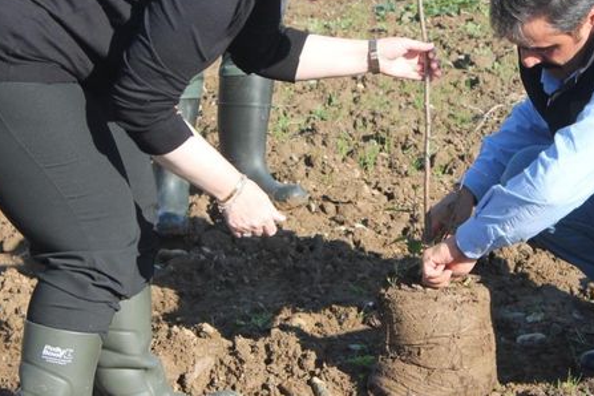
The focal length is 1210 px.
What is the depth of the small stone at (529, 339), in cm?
399.0
